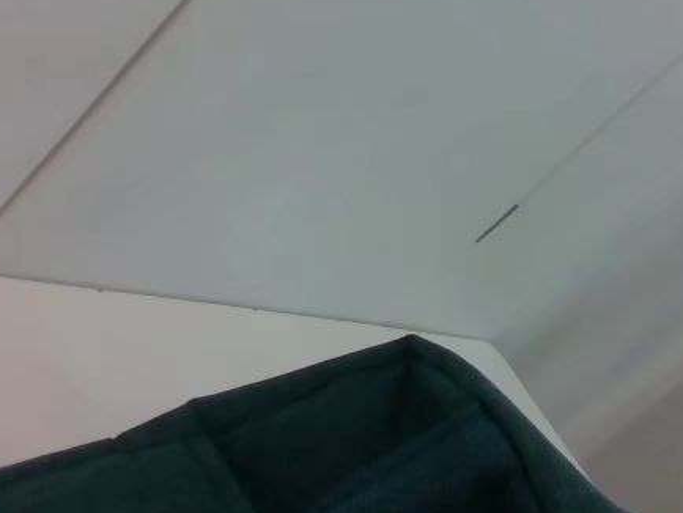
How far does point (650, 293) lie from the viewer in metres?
1.04

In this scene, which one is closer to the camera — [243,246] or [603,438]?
[243,246]

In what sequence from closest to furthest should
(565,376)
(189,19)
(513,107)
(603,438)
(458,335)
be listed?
(189,19)
(513,107)
(458,335)
(565,376)
(603,438)

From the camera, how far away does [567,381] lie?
3.842ft

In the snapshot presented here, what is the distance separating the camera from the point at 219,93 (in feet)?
1.42

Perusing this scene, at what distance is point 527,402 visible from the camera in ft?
2.90

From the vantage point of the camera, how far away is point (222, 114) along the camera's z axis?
0.45m

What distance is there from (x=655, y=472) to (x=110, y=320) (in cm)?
121.5

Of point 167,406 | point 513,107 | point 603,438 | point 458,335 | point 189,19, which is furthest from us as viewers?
point 603,438

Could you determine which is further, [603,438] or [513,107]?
[603,438]

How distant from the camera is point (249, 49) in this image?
16.49 inches

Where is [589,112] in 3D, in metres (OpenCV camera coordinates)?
(0.163, -0.095, 0.622)

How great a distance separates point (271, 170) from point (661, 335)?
86.8 centimetres

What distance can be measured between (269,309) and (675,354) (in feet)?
2.93

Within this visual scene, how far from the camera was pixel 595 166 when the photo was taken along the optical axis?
699 mm

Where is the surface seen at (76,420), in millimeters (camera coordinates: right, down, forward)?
(-118, 73, 439)

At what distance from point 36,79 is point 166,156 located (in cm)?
8.5

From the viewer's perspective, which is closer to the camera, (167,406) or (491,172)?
(167,406)

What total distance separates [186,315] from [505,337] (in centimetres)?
44.6

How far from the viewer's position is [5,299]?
0.46 metres

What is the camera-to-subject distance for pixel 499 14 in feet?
1.60

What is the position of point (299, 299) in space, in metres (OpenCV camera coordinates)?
(-0.028, 0.029, 0.641)

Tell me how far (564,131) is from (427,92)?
156 millimetres
